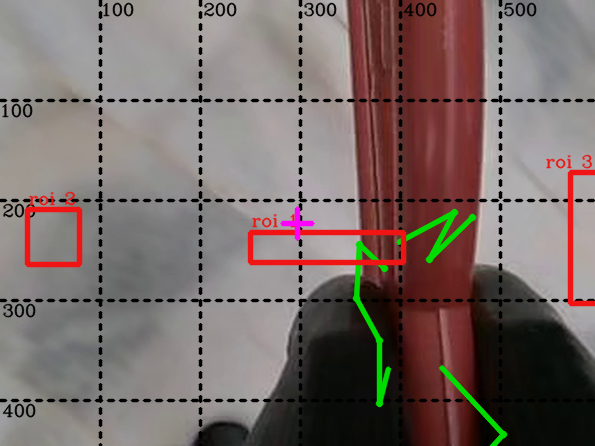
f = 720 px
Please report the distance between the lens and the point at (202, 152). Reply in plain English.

Approximately 26.6 inches.

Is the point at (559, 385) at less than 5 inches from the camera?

yes

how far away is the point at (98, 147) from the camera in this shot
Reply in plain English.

About 26.7 inches.

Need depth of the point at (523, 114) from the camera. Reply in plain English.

Around 26.7 inches.

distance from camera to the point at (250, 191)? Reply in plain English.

26.4 inches.

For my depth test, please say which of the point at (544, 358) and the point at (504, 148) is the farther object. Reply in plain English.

The point at (504, 148), by depth.

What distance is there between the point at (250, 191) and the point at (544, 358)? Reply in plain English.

The distance is about 23.9 inches.

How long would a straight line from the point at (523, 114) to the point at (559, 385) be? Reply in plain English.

Around 25.6 inches, point to point.

